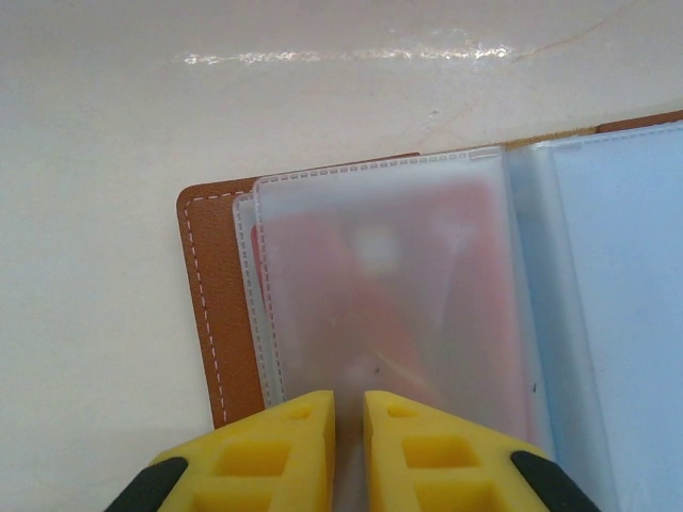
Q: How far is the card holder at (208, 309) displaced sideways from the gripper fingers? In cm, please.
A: left: 3.3
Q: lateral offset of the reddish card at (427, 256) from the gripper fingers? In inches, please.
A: right: 0.7
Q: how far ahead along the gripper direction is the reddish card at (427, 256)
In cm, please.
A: 1.3
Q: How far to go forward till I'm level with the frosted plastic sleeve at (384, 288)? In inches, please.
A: 0.4
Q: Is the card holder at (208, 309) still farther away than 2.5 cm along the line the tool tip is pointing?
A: no
